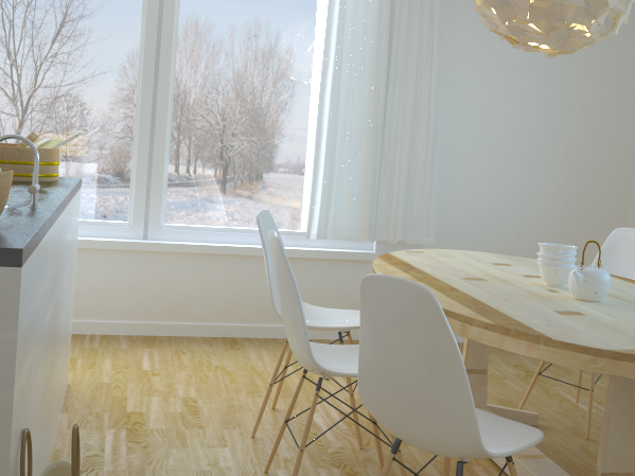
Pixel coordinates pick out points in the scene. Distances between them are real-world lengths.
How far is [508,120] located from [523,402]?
6.78ft

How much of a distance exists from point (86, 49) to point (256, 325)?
187cm

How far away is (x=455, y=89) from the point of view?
570cm

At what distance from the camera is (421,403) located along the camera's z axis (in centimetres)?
236

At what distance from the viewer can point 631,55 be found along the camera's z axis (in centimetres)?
590

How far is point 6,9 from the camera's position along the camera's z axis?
17.2ft

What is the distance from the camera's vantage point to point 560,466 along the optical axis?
12.2 ft

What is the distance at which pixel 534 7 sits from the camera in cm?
315

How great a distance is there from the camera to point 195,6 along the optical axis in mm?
5437

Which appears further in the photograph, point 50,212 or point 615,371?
point 50,212

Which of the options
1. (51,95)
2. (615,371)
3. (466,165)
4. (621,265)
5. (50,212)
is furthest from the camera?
(466,165)

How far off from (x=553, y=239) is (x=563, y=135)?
67 cm

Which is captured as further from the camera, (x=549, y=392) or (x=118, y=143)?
(x=118, y=143)

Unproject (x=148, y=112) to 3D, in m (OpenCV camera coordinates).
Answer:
(-0.97, -0.72, 5.43)

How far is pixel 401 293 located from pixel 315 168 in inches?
130

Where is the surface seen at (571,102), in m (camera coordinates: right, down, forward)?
(1.62, -0.86, 5.86)

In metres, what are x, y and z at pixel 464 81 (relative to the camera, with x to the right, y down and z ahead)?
(0.91, -0.97, 5.71)

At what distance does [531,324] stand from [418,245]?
9.97ft

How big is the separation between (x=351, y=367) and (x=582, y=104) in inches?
131

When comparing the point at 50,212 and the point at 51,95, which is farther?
the point at 51,95

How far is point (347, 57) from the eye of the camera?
5.46 meters

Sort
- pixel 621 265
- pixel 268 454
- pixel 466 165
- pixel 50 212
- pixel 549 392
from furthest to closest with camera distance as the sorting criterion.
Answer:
pixel 466 165
pixel 549 392
pixel 621 265
pixel 268 454
pixel 50 212

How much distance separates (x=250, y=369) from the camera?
4912mm
